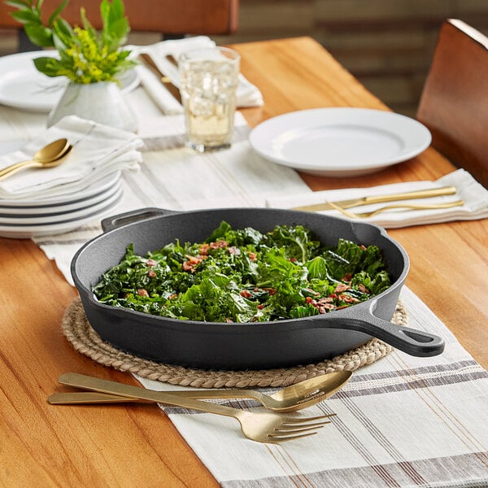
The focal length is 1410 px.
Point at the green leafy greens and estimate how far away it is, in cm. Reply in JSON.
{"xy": [245, 276], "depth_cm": 136.4}
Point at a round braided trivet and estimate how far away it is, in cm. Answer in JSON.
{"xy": [213, 378], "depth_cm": 126.1}
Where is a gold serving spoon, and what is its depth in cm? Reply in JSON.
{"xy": [270, 403], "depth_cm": 122.8}
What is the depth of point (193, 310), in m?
1.278
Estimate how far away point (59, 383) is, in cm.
128.5
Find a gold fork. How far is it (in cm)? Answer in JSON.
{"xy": [246, 419], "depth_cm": 121.0}
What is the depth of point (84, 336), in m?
1.347
